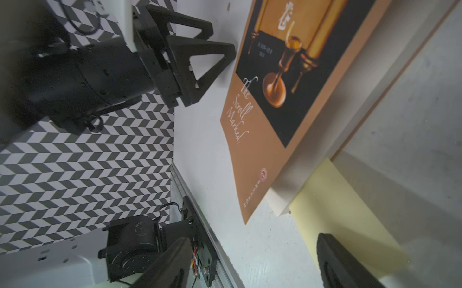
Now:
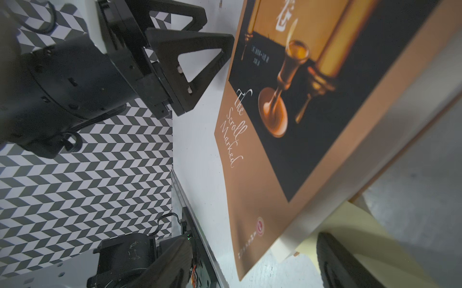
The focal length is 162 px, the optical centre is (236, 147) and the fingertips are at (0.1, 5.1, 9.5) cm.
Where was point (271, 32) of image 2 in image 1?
[274, 30]
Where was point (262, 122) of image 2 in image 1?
[266, 99]
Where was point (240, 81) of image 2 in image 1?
[246, 72]
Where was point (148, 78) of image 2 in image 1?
[165, 72]
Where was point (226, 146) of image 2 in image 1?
[232, 127]
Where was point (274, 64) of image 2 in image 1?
[276, 54]
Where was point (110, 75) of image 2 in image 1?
[135, 69]
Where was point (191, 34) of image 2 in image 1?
[201, 41]
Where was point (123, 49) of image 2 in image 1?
[148, 49]
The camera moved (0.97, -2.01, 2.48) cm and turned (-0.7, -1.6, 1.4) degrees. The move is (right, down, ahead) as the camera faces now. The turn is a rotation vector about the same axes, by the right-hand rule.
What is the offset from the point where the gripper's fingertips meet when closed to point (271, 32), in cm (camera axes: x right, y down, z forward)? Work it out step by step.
Same point in image 1: (274, 30)
Lens distortion: small
With the camera's turn undone = (274, 30) rotated by (0.7, 1.6, -1.4) degrees = (276, 25)
Disparity in y = 25 - 32 = -7 px, too small to triangulate
Depth ~ 9.4 cm
Right of the camera ~ 2.1 cm
Down from the camera ~ -6.3 cm
Offset = (right, down, depth) - fingertips = (2.1, -6.3, 9.4) - (0.1, 5.1, 9.5) = (2.0, -11.4, -0.1) cm
If I closed now, would that point be between the fingertips? no
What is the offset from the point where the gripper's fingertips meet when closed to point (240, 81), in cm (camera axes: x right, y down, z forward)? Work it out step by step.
Same point in image 1: (246, 72)
Lens distortion: small, but non-square pixels can throw off triangulation
Depth ~ 13.4 cm
Right of the camera ~ 0.3 cm
Down from the camera ~ -5.2 cm
Offset = (right, down, depth) - fingertips = (0.3, -5.2, 13.4) - (0.1, 5.1, 9.5) = (0.2, -10.3, 3.9) cm
If I closed now, would that point be between the fingertips? no
